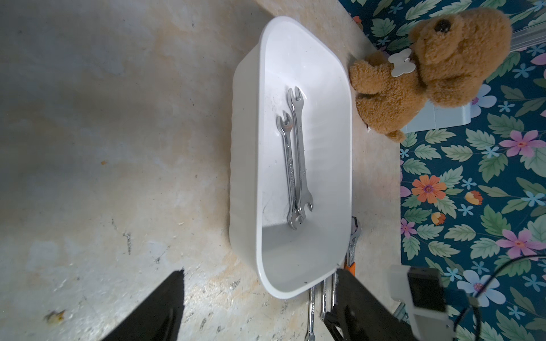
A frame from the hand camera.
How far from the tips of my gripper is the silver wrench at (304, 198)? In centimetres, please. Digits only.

18.1

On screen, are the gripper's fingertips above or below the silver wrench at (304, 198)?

Below.

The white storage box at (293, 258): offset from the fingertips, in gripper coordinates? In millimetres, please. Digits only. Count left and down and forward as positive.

-31, 103, 97

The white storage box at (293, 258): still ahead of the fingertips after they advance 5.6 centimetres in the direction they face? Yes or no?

Yes.

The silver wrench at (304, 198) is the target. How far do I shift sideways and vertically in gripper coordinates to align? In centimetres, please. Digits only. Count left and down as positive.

-5.3, 6.5

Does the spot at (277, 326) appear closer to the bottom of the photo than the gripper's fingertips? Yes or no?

Yes.

